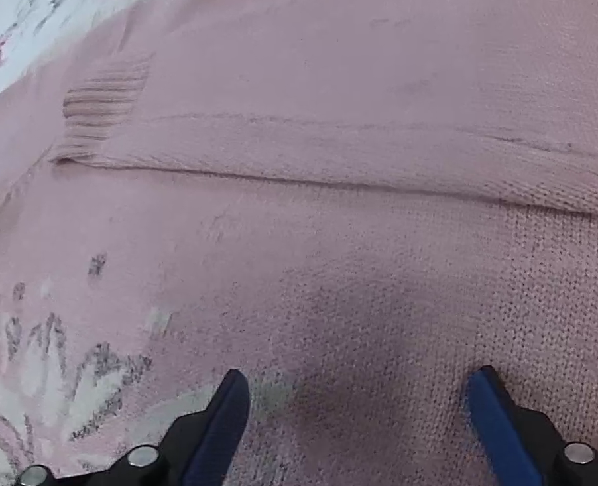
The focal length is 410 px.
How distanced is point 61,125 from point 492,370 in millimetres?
301

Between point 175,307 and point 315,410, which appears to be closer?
point 315,410

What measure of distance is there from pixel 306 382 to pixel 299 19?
0.556ft

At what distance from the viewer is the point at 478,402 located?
0.292 ft

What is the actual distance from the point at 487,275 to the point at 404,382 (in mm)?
38

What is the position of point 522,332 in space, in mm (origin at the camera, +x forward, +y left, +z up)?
(96, -59, -24)

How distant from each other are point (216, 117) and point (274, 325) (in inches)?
4.05

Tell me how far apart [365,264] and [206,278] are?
0.204 ft

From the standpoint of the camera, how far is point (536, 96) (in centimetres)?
11.4

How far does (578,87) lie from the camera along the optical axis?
0.350ft

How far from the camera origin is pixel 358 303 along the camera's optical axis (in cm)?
12.1

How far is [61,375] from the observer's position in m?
0.172

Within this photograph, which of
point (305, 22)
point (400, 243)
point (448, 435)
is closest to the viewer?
point (448, 435)

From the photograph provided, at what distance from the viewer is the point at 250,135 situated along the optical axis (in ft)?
0.544

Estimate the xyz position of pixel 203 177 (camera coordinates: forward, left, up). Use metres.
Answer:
(0.170, 0.041, 0.028)

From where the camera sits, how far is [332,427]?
0.362 feet

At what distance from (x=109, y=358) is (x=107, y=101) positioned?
0.165 meters

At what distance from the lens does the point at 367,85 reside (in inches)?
5.83

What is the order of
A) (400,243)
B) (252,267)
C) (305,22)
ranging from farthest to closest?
1. (305,22)
2. (252,267)
3. (400,243)

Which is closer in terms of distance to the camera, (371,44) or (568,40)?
(568,40)

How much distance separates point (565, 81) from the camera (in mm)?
110

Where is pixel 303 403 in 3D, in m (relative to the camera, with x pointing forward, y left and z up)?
(0.117, -0.001, -0.048)
